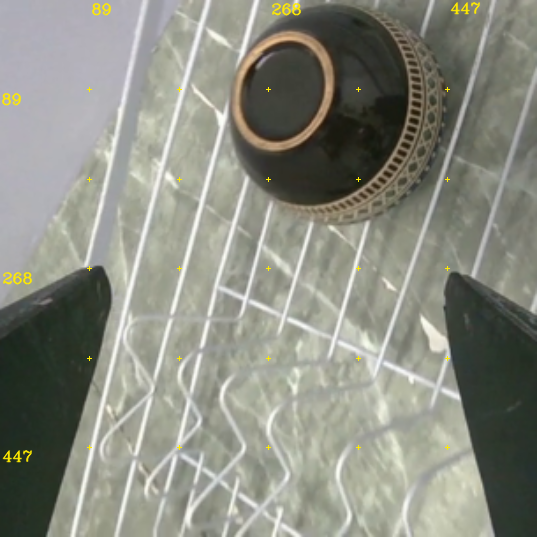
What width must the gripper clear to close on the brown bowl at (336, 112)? 99 mm
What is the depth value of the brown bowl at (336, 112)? 247 mm
